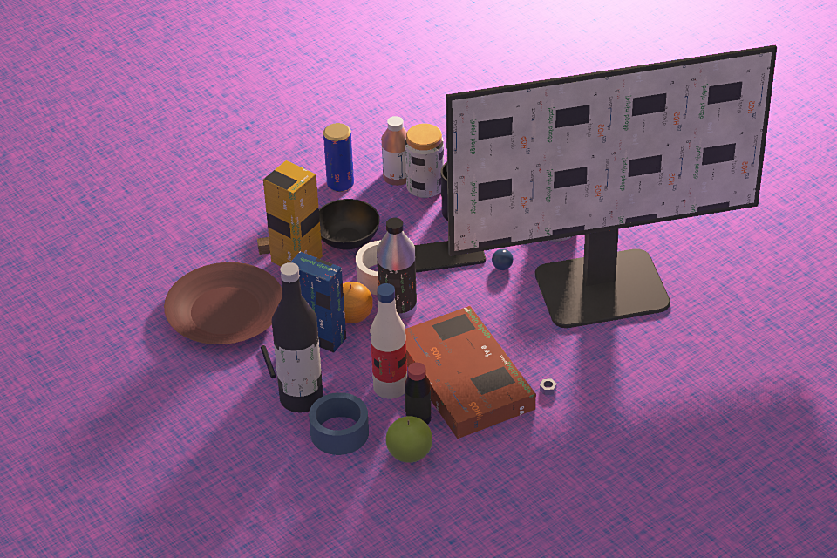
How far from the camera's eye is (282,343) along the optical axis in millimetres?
3310

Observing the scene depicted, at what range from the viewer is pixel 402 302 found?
11.661ft

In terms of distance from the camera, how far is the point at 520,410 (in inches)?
133.50

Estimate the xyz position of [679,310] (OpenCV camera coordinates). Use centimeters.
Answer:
(47.1, 5.7, 358.0)

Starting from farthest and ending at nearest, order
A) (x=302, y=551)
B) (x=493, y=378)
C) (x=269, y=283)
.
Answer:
(x=269, y=283) > (x=493, y=378) > (x=302, y=551)

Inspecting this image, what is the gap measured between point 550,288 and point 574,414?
309 mm

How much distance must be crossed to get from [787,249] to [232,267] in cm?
103.3

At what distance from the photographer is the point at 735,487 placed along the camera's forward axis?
3268 millimetres

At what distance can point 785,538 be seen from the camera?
3186mm

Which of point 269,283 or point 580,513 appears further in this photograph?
point 269,283

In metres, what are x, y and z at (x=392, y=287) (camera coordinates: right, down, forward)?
(-0.043, 0.014, 3.305)

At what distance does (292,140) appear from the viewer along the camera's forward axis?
3.968 meters

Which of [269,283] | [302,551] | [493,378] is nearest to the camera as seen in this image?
[302,551]

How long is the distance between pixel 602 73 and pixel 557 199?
26.7 centimetres

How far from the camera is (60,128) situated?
401.6 centimetres

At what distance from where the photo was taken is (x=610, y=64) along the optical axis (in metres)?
4.130

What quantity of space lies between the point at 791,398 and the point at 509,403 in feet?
1.606

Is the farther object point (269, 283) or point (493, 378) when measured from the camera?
point (269, 283)

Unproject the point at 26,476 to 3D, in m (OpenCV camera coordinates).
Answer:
(-0.657, 0.331, 3.324)

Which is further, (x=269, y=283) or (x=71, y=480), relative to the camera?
(x=269, y=283)

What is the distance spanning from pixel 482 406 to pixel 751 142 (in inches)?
26.08

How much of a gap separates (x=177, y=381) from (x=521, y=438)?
616 millimetres

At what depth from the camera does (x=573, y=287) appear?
361.8 cm
